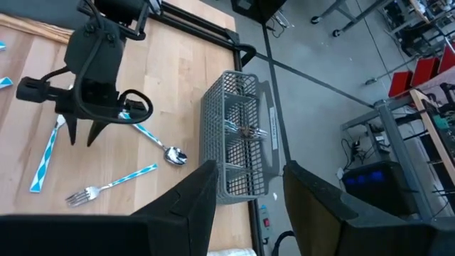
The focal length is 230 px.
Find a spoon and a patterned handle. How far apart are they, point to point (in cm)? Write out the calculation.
Spoon: at (175, 157), depth ~ 55.3 cm
Patterned handle: at (37, 183), depth ~ 39.6 cm
Difference across the image ~ 20.9 cm
Depth difference = 55.3 - 39.6 = 15.7 cm
Total distance = sqrt(difference across the image**2 + depth difference**2) = sqrt(20.9**2 + 15.7**2) = 26.1 cm
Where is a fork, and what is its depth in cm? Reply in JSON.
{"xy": [89, 194], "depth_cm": 42.9}
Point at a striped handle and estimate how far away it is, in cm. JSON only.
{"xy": [152, 167], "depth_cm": 52.0}
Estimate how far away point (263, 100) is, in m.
0.557
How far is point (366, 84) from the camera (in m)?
3.731
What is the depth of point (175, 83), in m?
0.651
